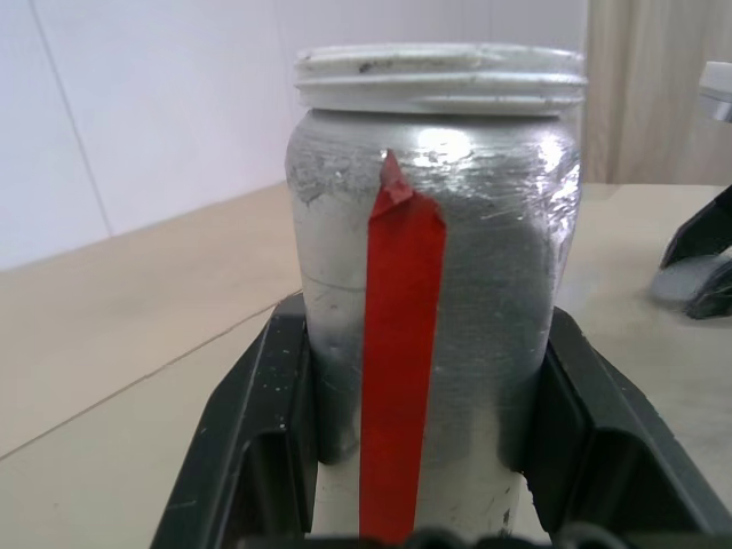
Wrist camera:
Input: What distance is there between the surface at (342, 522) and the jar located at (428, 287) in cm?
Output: about 4.8 cm
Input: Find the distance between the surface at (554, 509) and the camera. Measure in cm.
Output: about 6.6 cm
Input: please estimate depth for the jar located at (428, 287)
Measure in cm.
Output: about 5.9 cm
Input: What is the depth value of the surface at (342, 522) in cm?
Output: about 7.9 cm
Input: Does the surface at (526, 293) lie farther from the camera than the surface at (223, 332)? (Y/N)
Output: N
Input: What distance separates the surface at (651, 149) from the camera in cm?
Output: about 96.5 cm
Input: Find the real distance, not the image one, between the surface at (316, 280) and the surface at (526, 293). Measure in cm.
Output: about 3.0 cm
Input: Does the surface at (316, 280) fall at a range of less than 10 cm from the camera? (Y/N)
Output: Y
